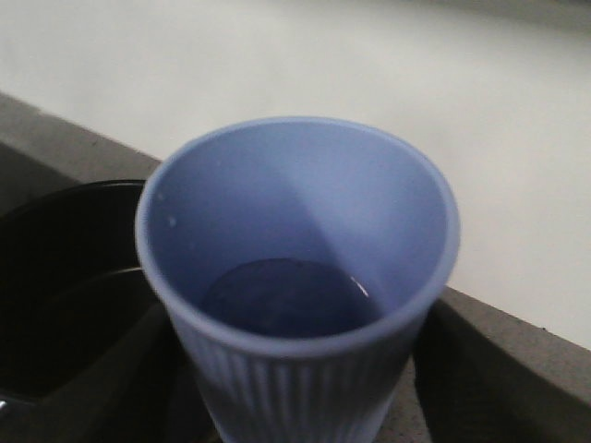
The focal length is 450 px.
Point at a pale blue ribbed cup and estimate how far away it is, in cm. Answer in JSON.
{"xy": [295, 231], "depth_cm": 16.8}
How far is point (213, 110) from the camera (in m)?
0.51
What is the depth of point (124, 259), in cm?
36.7
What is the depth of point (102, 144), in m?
0.65
